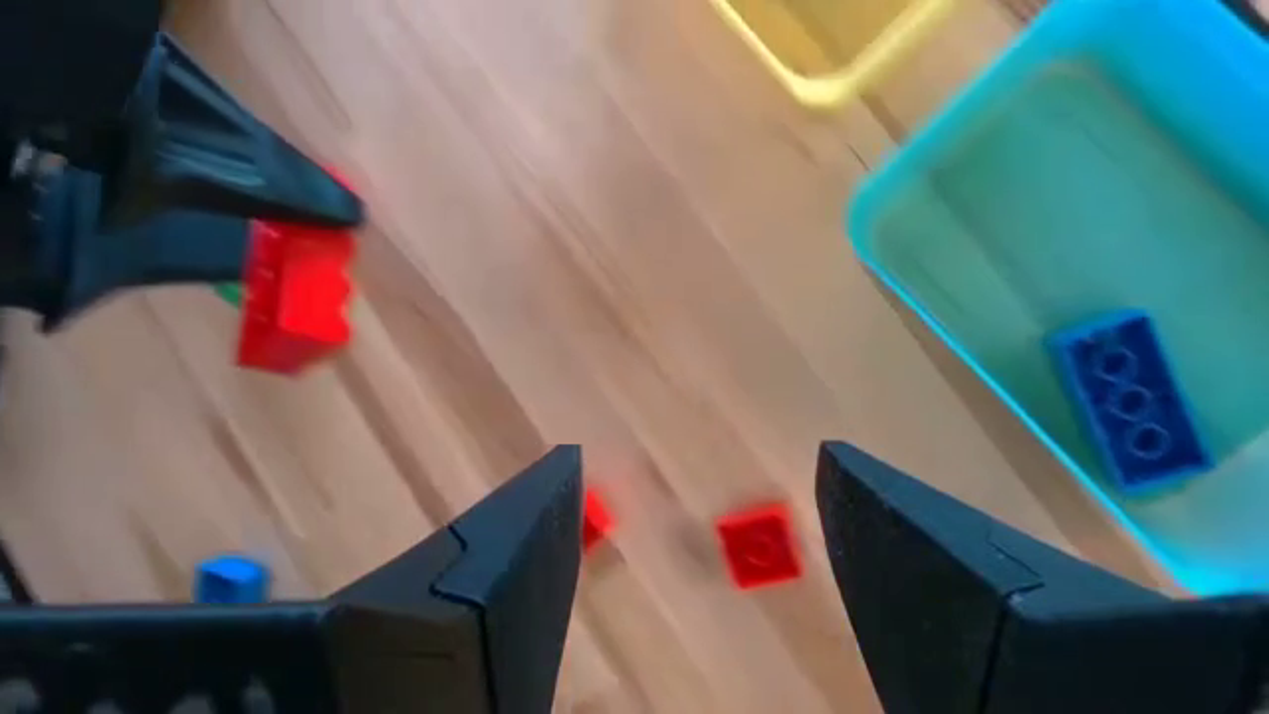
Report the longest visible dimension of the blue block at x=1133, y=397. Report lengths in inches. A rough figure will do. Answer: Roughly 3in at its longest.
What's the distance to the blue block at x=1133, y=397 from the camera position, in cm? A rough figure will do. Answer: 25cm, roughly.
